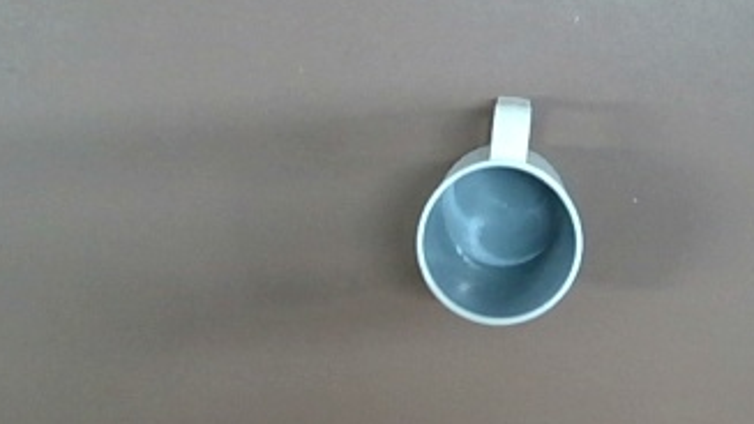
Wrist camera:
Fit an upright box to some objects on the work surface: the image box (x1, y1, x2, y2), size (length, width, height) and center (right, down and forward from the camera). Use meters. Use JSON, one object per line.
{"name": "white mug", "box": [417, 97, 583, 325], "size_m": [0.107, 0.088, 0.083], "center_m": [0.064, 0.003, 0.492]}

